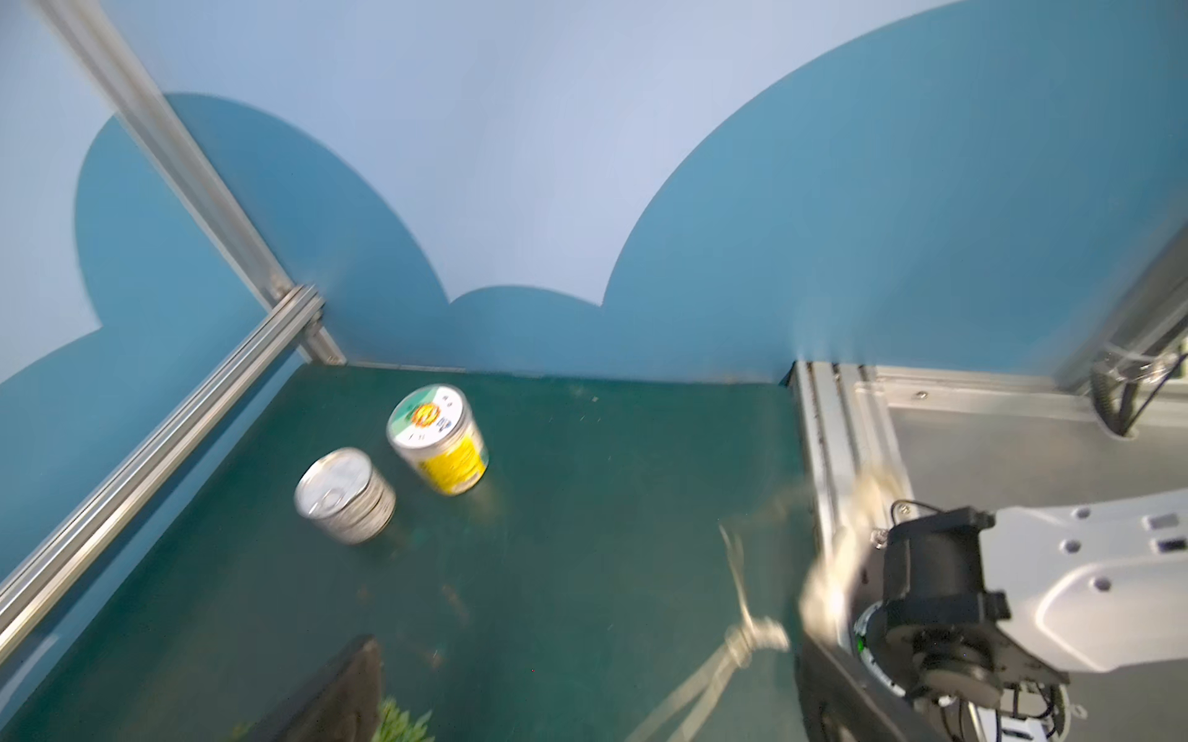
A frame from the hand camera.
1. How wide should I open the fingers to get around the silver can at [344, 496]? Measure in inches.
3.7 inches
